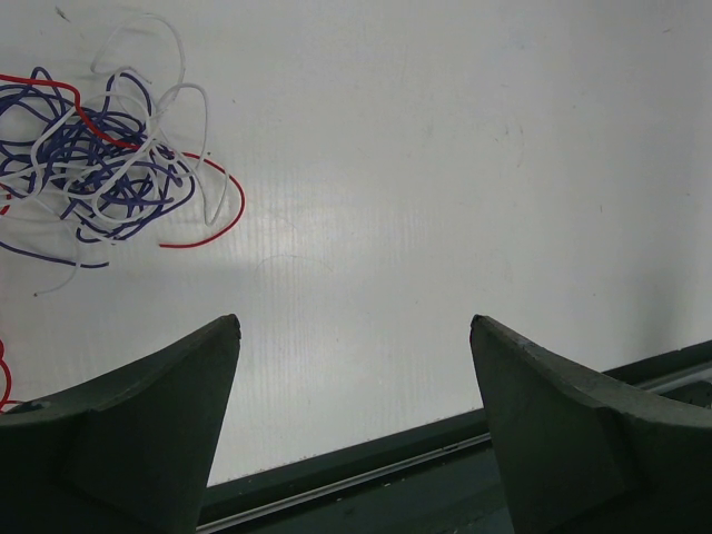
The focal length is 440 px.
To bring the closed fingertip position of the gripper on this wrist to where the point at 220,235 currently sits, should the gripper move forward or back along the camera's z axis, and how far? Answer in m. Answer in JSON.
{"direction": "forward", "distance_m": 0.110}

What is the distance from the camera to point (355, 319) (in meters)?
0.308

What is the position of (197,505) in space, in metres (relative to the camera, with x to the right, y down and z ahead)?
(-0.042, 0.060, 0.111)

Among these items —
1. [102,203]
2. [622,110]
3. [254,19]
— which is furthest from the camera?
[622,110]

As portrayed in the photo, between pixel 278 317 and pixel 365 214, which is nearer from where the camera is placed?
pixel 278 317

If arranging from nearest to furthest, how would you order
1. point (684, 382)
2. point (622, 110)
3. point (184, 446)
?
point (184, 446), point (622, 110), point (684, 382)

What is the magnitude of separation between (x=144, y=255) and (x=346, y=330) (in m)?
0.138

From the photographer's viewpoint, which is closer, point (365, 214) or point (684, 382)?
point (365, 214)

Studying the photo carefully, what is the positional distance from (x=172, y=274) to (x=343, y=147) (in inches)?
5.26

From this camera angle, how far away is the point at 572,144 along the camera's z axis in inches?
15.31

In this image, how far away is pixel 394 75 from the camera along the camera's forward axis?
0.984ft

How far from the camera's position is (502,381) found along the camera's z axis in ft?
0.384

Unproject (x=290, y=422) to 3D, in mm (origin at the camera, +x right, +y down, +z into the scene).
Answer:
(-46, 100, 294)

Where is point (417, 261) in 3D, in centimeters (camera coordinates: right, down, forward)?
(4.4, -0.9, 32.6)

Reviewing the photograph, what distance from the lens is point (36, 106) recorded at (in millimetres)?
212

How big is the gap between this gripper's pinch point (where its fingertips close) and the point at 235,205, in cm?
14.5

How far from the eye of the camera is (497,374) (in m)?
0.121

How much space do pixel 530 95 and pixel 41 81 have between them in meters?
0.335

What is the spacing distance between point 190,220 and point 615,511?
0.782 feet

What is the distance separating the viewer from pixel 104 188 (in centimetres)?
22.2

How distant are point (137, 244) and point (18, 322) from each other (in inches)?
2.67

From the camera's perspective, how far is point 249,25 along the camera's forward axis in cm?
25.3

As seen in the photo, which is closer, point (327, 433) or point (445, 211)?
point (327, 433)

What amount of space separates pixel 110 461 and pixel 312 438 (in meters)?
0.245

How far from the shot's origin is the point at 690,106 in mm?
465

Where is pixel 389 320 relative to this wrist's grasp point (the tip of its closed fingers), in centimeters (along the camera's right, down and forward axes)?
(2.4, 1.7, 17.2)

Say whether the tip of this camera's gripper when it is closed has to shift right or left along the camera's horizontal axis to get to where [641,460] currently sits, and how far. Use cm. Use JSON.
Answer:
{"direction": "right", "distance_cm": 4.1}
